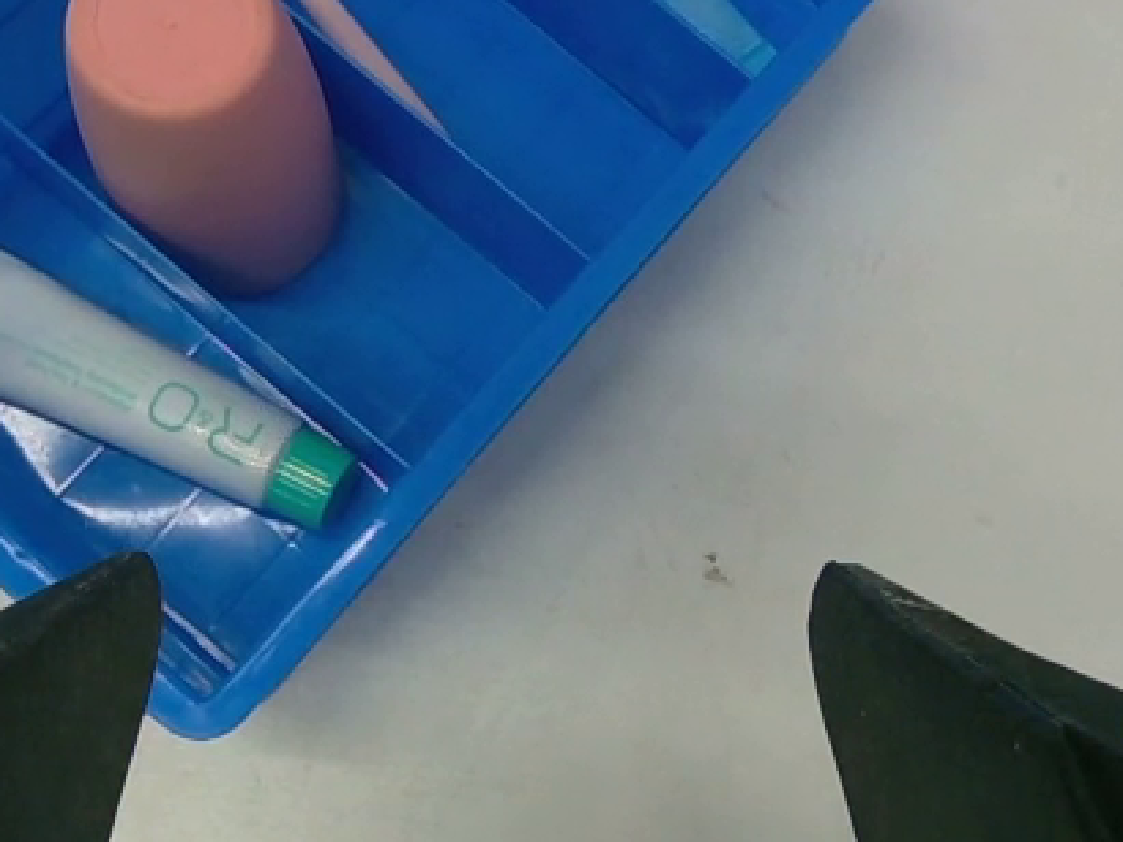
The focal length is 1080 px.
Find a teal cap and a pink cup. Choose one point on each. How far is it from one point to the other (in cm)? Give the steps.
Teal cap: pixel (318, 468), depth ≈ 32.8 cm
Pink cup: pixel (195, 86), depth ≈ 26.8 cm
Difference across the image ≈ 9.9 cm
Depth difference = 32.8 − 26.8 = 6.0 cm
Total distance = √(difference across the image² + depth difference²) = √(9.9² + 6.0²) = 11.6 cm
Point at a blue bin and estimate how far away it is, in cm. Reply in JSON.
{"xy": [597, 118], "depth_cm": 39.1}
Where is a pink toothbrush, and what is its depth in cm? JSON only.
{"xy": [323, 4], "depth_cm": 33.2}
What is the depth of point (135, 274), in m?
0.365
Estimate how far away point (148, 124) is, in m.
0.271
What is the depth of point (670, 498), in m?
0.373
